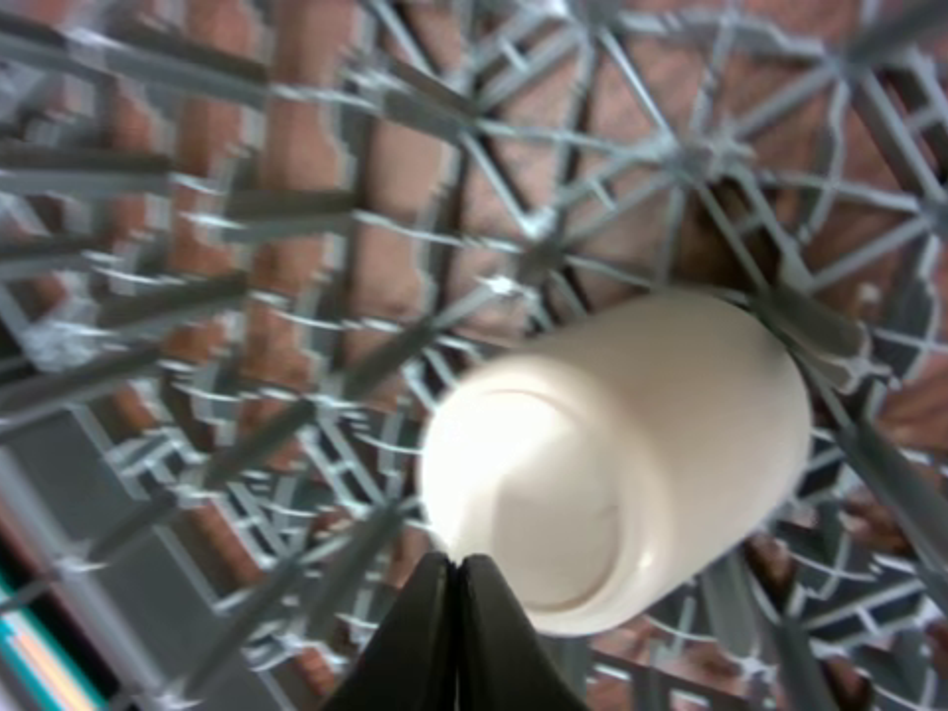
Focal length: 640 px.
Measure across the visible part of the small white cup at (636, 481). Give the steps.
Physical size ≈ 5.7 cm
Endpoints: (538, 340), (698, 570)
Size in pixels = √((698 - 538)² + (570 - 340)²) = 280 px
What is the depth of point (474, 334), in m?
0.229
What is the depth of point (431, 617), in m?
0.072
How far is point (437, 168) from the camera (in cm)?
22.6
